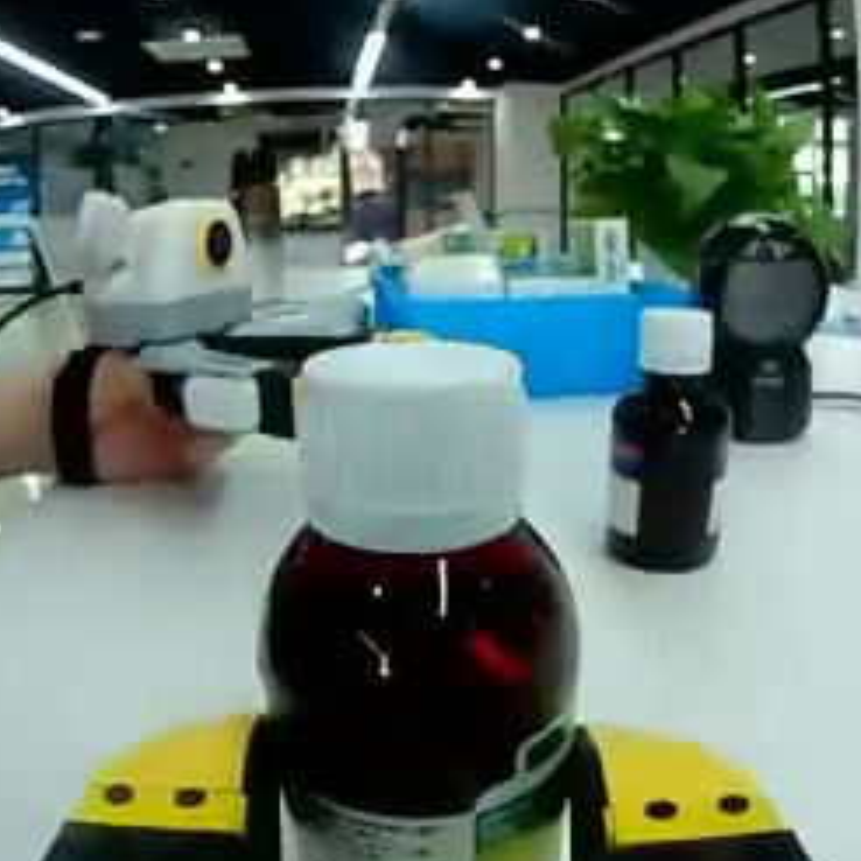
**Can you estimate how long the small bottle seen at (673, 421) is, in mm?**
Roughly 99 millimeters.

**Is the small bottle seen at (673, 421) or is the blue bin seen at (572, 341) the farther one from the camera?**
Farther: the blue bin

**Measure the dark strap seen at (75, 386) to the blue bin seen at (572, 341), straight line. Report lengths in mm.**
Estimated: 340 millimeters.

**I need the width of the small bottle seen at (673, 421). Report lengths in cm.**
Around 4.3 centimeters, I'd say.

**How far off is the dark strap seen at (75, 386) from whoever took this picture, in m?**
About 0.335 meters from the camera.

